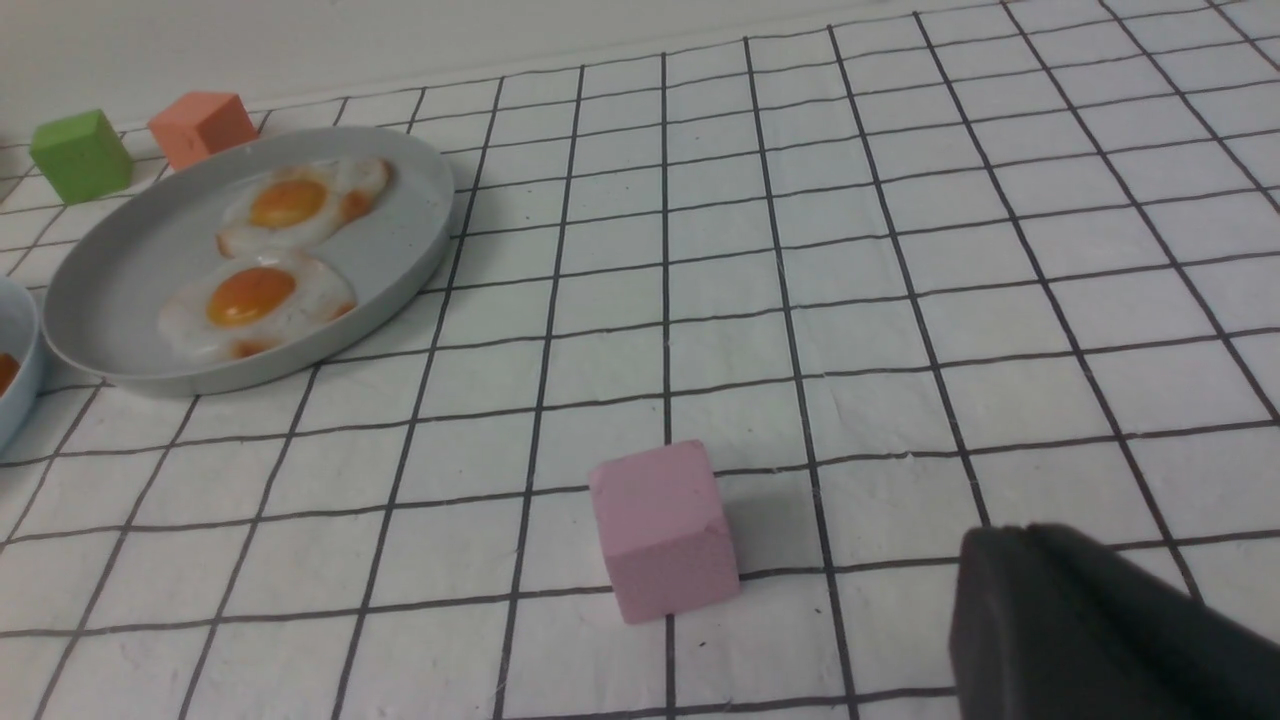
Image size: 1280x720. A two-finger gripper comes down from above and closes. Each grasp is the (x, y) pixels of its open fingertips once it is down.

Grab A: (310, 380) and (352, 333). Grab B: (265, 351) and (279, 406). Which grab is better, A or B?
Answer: B

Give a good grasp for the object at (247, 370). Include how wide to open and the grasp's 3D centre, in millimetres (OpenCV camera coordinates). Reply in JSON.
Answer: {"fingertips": [[357, 293], [404, 363]], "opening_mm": 59, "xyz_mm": [-116, -21, 379]}

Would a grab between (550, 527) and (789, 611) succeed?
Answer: Yes

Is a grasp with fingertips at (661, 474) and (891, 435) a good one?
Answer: No

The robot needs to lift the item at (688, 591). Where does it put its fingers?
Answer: [[573, 574], [761, 528]]

